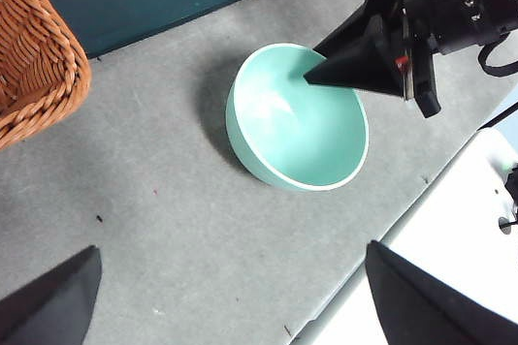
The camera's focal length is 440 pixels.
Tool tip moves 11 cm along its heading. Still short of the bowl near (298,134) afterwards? Yes
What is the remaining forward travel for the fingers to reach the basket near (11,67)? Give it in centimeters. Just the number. 18.0
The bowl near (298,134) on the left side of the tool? No
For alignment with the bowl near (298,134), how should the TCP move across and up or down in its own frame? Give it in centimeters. right by 5.4, down by 5.1
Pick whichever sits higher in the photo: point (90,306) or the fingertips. The fingertips
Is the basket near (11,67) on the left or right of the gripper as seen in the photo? left
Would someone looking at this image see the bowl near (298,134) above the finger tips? Yes
